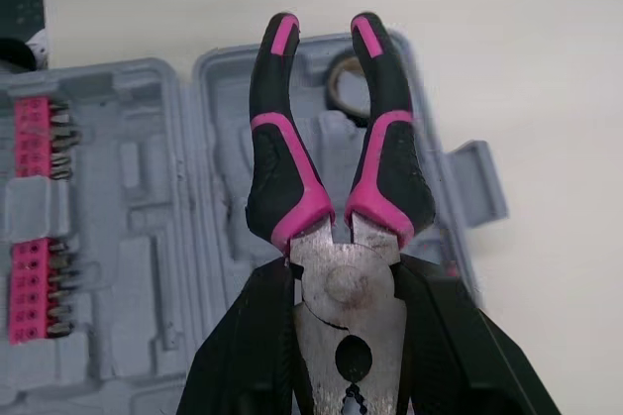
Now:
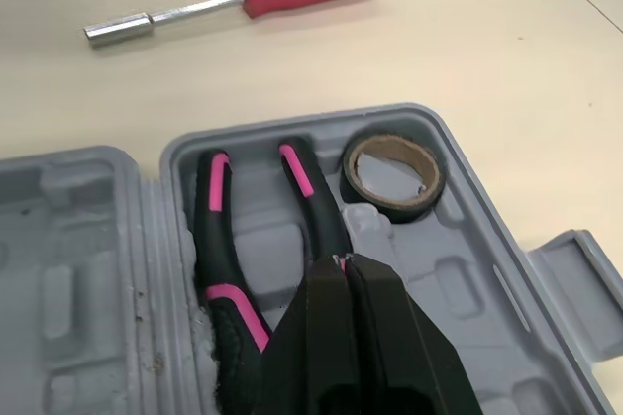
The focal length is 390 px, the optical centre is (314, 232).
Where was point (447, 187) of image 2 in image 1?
hidden
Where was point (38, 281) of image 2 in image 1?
[116, 151]
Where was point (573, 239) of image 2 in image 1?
[474, 147]
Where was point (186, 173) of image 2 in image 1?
[211, 81]
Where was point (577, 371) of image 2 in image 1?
[456, 234]
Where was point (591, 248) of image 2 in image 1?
[483, 154]
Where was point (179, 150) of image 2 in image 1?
[206, 63]
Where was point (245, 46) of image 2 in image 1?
out of view
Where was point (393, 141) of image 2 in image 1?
hidden
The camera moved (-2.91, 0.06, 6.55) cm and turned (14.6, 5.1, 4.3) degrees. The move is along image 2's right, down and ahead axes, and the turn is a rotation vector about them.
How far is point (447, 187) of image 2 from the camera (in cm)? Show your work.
Same point in image 1: hidden, so can't triangulate
Depth by eye ≈ 15.9 cm
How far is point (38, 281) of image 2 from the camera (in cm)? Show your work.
Same point in image 1: (116, 151)
Lens distortion: small
With the camera's turn undone = (116, 151) rotated by (-14.6, -5.1, -4.3) degrees = (72, 267)
Disparity in x = 72 − 38 = 34 px
Pixels from centre = 72 − 314 = -242 px
Depth = (focal length × move right − pixels from centre × move ahead) ÷ disparity = (390 × (-2.91) − (-242) × 6.55) ÷ 34 = (-1134.9 − (-1585.1)) ÷ 34 = 450.2 ÷ 34 = 13.2 cm
